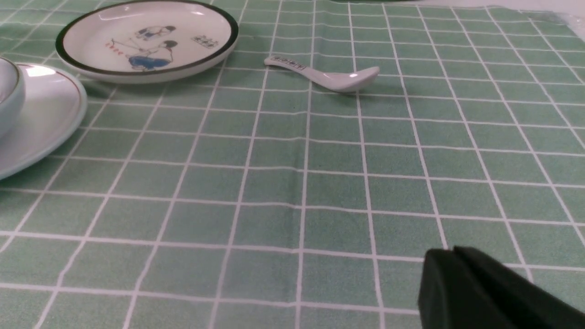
What's the camera's distance to the surface at 178,109? Roughly is fine. Don't use digits.
=> Thirty-nine centimetres
depth from camera for the surface at 233,172
Roughly is fine. Don't use digits.
=> Thirty-three centimetres
From the camera, how far is the surface at 342,78? Roughly is fine. Don't use digits.
=> Forty-one centimetres
please estimate depth for the surface at 226,184
Roughly is fine. Don't use digits.
=> Thirty-two centimetres
Give the depth of the surface at 381,177 relative to the camera. Roughly is fine. Don't use digits.
=> Thirty-three centimetres
is the surface at 179,209 further away than 60 centimetres from cam
=> No
What's the as-the-crow-flies distance from the surface at 381,177 to the surface at 179,209? Roughly is fine. Don't use digits.
=> Sixteen centimetres
What distance is the surface at 142,28 from the camera at? Roughly is fine. Don't use digits.
=> Fifty centimetres
